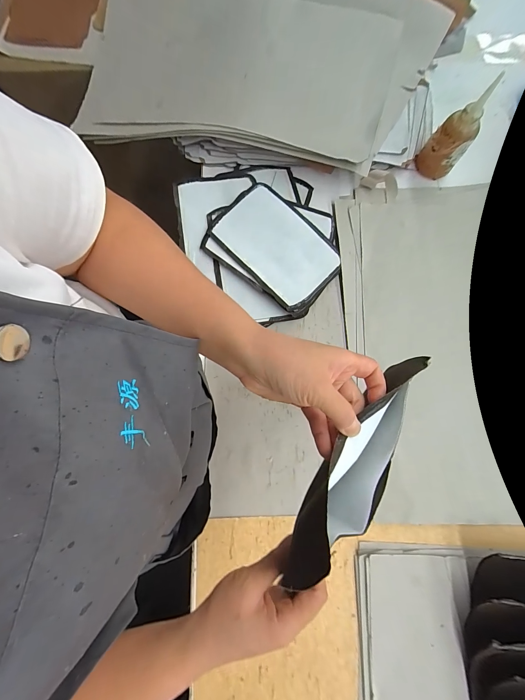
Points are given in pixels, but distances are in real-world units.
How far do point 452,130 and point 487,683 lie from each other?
78.4cm

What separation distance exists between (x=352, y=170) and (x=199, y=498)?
588mm

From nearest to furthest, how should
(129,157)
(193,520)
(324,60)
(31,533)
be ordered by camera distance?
(31,533) → (193,520) → (129,157) → (324,60)

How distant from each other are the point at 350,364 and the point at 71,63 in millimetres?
850

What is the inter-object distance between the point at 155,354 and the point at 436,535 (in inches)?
19.93

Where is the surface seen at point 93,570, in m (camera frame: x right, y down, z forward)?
(-0.086, 0.113, 0.150)

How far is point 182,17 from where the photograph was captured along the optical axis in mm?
669

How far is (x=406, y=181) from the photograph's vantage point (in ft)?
1.767

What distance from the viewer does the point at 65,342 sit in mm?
138

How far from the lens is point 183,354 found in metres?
0.220

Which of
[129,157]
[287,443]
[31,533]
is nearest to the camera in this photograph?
[31,533]

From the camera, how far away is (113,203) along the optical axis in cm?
25.9

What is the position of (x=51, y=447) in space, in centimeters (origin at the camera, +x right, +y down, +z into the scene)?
(-8.8, 4.1, 12.3)

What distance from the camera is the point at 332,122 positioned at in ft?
2.891

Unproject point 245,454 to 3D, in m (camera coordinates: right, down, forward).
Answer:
(-0.028, 0.169, 0.475)

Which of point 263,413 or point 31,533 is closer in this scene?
point 31,533

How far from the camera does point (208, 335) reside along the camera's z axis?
0.236 m

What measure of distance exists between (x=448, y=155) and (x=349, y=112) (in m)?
0.504

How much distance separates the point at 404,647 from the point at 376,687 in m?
0.065

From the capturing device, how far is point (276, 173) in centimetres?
54.7

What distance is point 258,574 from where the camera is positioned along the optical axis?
0.245 m

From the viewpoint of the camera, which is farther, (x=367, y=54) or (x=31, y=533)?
(x=367, y=54)

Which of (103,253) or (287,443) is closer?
(103,253)
